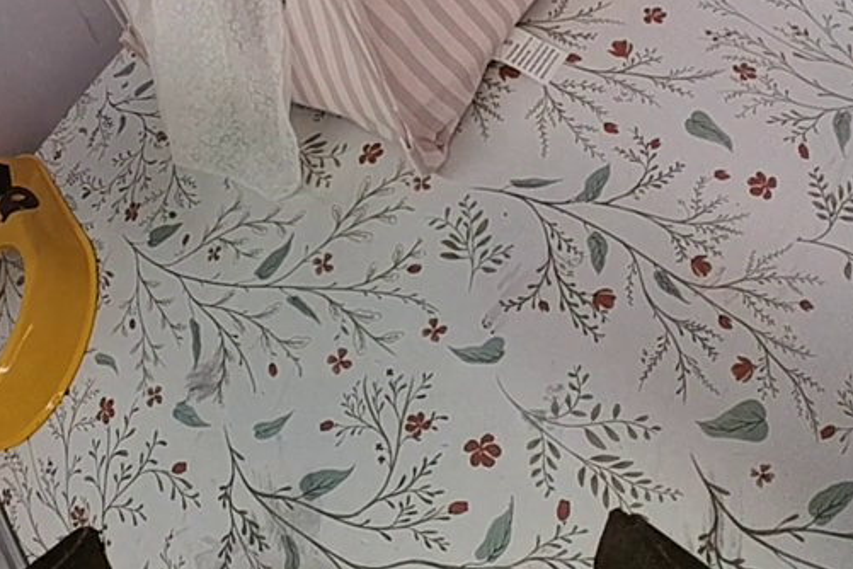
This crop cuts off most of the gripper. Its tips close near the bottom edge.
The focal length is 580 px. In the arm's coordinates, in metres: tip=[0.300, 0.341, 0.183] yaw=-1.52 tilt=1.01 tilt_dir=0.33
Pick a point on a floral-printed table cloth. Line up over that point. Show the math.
Floral-printed table cloth: pixel (375, 397)
Going straight down, the gripper lands at: (515, 555)
Error right in the picture ≈ -0.064 m
Error up in the picture ≈ 0.085 m
Picture right, in the arm's axes = (cos(yaw), sin(yaw)) = (cos(-1.52), sin(-1.52)) = (0.051, -0.999)
Picture up, in the arm's axes = (-sin(yaw), cos(yaw)) = (0.999, 0.051)
Move = error right · picture right + error up · picture up = -0.064 · (0.051, -0.999) + 0.085 · (0.999, 0.051) = (0.082, 0.068) m
Goal = tip + move = (0.300, 0.341) + (0.082, 0.068) = (0.382, 0.409) m
Length of the move = √(0.082² + 0.068²) = 0.107 m
Lined up already (within 0.02 m)? 0.107 ≥ 0.02, so no
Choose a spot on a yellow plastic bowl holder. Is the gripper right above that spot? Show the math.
Yellow plastic bowl holder: pixel (16, 396)
Going straight down, the gripper lands at: (515, 555)
Error right in the picture ≈ -0.340 m
Error up in the picture ≈ 0.107 m
Picture right, in the arm's axes = (cos(yaw), sin(yaw)) = (cos(-1.52), sin(-1.52)) = (0.051, -0.999)
Picture up, in the arm's axes = (-sin(yaw), cos(yaw)) = (0.999, 0.051)
Move = error right · picture right + error up · picture up = -0.340 · (0.051, -0.999) + 0.107 · (0.999, 0.051) = (0.090, 0.345) m
Goal = tip + move = (0.300, 0.341) + (0.090, 0.345) = (0.390, 0.686) m
Length of the move = √(0.090² + 0.345²) = 0.357 m
Lined up (within 0.02 m)? 0.357 ≥ 0.02, so no
